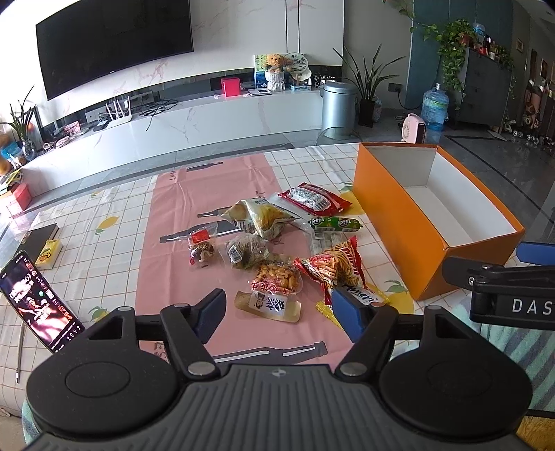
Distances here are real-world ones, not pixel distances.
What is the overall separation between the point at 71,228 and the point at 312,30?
206.6 cm

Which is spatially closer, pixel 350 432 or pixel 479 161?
pixel 350 432

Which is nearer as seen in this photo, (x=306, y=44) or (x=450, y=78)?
(x=306, y=44)

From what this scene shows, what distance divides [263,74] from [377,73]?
1.027 metres

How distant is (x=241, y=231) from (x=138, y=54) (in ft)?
5.654

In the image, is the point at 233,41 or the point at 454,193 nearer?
the point at 454,193

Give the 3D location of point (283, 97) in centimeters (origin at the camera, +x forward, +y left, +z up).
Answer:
(170.2, -4.0, 97.4)

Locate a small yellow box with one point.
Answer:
(49, 255)

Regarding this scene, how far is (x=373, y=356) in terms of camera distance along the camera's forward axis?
64 millimetres

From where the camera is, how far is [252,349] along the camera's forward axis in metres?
0.302

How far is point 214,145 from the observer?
1.752 m

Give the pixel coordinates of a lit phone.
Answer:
(38,304)

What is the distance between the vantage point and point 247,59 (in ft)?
5.371

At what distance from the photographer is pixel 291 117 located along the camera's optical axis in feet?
5.947

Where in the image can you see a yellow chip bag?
[258, 217]

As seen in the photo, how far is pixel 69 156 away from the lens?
1406 mm

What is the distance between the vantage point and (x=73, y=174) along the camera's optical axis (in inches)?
59.15

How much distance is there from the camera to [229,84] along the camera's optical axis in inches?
65.39

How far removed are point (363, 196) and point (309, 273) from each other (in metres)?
0.237

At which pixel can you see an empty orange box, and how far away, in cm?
[392, 215], 39.0 cm

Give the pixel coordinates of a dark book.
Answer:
(36,236)

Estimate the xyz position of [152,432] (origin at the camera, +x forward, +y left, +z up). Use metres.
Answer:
(0.035, 0.025, -0.040)

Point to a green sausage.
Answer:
(335, 224)
